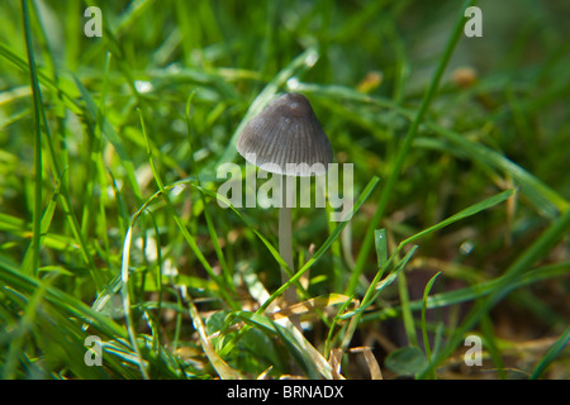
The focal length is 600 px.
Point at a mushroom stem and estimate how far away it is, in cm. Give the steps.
Position in the image: (286, 249)
Endpoints: (281, 176), (297, 328)
Apparent size = sqrt((297 - 281)^2 + (328 - 176)^2) = 153 px
Physical size ≈ 3.0 cm
Depth = focal length * physical size / apparent size = 600 * 3.0 / 153 = 11.8 cm
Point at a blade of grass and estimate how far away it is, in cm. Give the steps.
Position in the image: (181, 227)
Endpoints: (138, 110), (234, 308)
Apparent size = sqrt((234 - 138)^2 + (308 - 110)^2) = 220 px
Physical size ≈ 4.2 cm
Depth = focal length * physical size / apparent size = 600 * 4.2 / 220 = 11.5 cm
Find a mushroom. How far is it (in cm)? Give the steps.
Position in the image: (285, 157)
Endpoints: (285, 94), (293, 322)
Apparent size = sqrt((293 - 285)^2 + (322 - 94)^2) = 228 px
Physical size ≈ 4.3 cm
Depth = focal length * physical size / apparent size = 600 * 4.3 / 228 = 11.3 cm
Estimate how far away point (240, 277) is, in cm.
13.6
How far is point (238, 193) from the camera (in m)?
0.148
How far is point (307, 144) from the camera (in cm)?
11.1
